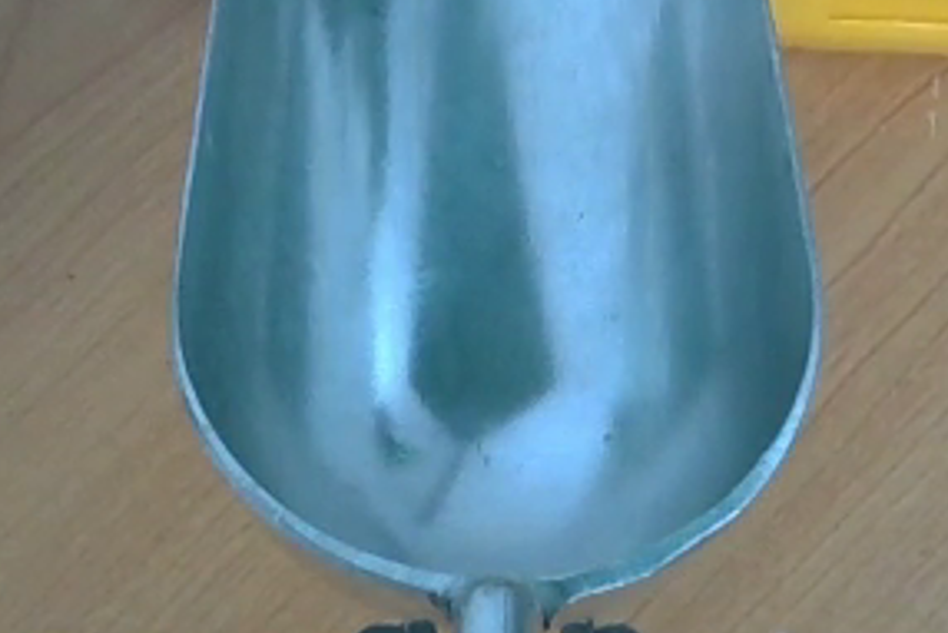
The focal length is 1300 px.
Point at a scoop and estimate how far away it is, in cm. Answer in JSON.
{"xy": [498, 283], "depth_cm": 14.1}
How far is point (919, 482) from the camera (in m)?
0.30
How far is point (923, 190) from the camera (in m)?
0.31
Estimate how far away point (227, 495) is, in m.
0.32
